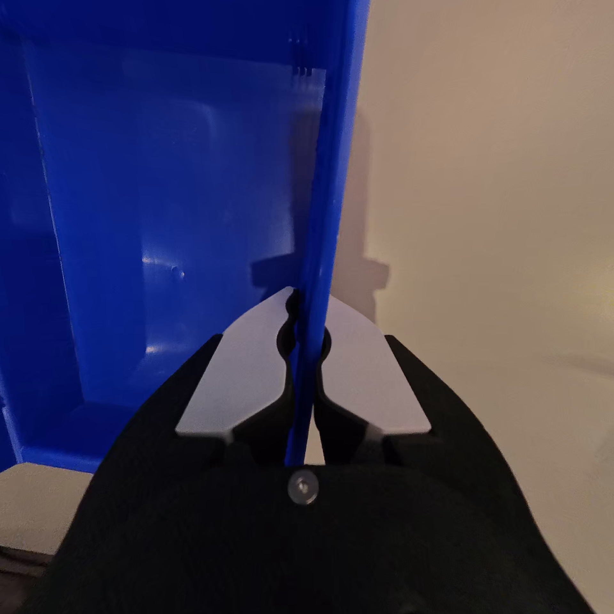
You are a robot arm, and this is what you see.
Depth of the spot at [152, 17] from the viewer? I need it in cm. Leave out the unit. 12.5
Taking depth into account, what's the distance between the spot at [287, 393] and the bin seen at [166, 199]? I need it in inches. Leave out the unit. 6.3
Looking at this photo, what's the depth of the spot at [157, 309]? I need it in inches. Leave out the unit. 7.6
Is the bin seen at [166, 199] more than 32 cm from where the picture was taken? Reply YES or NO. NO
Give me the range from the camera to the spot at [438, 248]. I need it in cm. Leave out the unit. 17.2
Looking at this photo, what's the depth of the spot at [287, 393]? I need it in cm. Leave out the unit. 7.3
